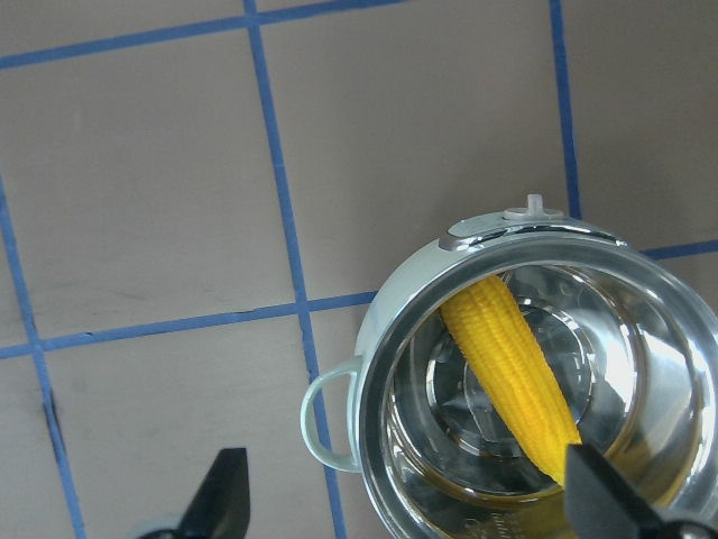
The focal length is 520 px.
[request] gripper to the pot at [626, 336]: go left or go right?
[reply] right
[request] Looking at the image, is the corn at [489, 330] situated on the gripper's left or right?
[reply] right
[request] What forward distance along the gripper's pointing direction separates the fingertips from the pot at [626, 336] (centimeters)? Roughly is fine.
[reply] 23 cm
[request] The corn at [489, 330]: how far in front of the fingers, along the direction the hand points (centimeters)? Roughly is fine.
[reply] 19 cm
